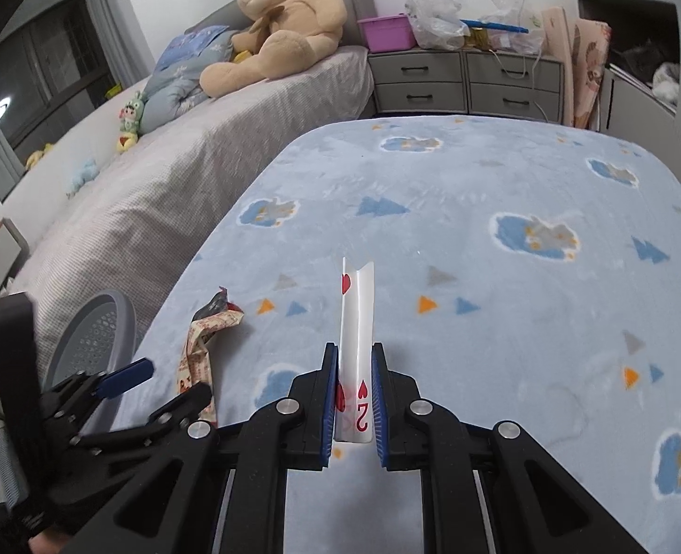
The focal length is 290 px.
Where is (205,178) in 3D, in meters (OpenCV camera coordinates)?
(-0.310, -0.225, 0.580)

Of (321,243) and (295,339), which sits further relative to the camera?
(321,243)

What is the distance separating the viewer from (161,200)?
49.6 centimetres

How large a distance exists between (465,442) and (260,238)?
29.0 cm

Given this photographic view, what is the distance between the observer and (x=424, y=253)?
0.234m

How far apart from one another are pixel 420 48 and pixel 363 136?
108.1cm

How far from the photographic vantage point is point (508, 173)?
0.898ft

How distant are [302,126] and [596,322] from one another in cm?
91.3

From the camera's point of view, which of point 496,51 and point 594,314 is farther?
point 496,51

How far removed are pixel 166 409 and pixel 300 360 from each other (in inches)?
3.99

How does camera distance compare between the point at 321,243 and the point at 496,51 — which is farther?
the point at 496,51

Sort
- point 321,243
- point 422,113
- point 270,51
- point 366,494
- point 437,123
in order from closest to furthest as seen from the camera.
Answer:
point 366,494
point 321,243
point 437,123
point 270,51
point 422,113

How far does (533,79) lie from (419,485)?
4.761 feet

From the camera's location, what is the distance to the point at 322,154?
40.6 cm

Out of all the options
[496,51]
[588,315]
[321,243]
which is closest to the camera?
[588,315]

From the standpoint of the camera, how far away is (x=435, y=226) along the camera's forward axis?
0.250 m

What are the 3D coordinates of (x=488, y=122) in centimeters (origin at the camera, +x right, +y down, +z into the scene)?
(23.2, -24.8, 36.8)

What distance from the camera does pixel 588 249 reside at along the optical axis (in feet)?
0.603

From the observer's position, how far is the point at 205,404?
161mm

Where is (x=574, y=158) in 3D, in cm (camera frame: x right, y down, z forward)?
(31.2, -16.2, 26.6)

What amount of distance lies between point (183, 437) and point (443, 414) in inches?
2.80

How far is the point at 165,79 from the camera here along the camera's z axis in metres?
1.114

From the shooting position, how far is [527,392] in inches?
5.52
